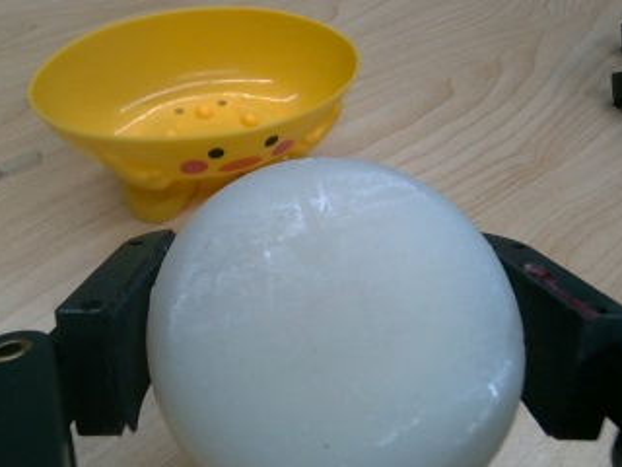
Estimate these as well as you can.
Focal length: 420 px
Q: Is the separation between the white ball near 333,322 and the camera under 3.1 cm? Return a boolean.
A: false
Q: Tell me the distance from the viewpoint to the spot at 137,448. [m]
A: 0.136 m
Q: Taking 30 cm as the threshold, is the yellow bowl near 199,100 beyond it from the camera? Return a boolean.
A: false
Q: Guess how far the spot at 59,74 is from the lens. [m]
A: 0.152 m
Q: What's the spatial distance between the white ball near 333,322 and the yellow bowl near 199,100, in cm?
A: 15.6 cm
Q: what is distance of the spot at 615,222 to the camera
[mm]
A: 234 mm
